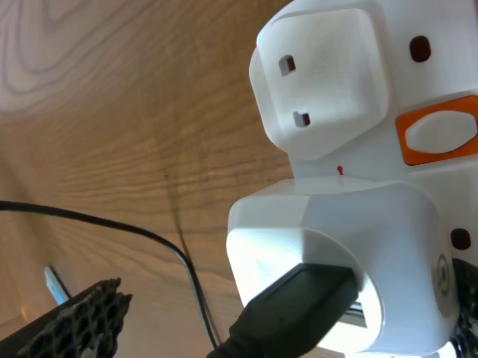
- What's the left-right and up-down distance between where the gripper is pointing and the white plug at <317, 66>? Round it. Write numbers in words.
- right: one centimetre, up: six centimetres
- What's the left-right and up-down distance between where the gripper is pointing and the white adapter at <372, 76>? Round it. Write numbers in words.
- right: three centimetres, up: six centimetres
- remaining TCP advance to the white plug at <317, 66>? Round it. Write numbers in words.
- three centimetres
